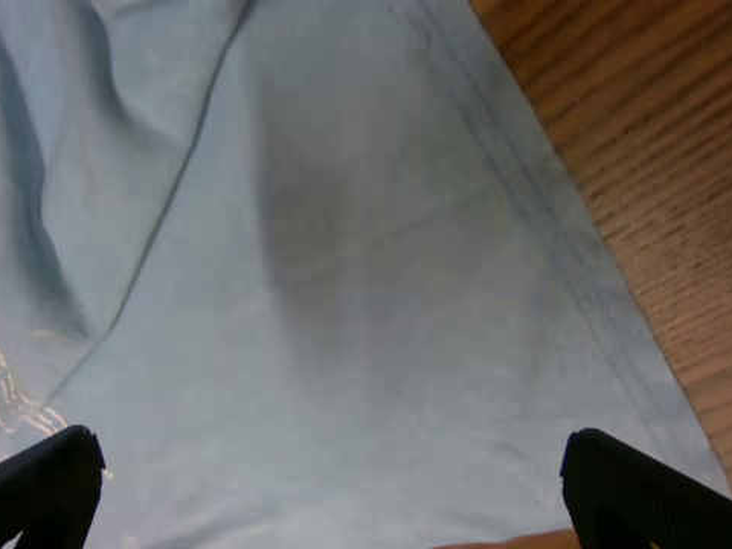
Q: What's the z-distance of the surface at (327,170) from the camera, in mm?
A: 149 millimeters
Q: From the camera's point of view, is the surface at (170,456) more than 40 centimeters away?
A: no
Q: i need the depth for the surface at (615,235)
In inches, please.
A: 5.8 inches
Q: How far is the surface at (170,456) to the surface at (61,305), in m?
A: 0.093 meters
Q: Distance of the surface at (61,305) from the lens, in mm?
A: 196 millimeters
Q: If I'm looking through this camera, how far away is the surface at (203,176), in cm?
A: 15.6 centimeters
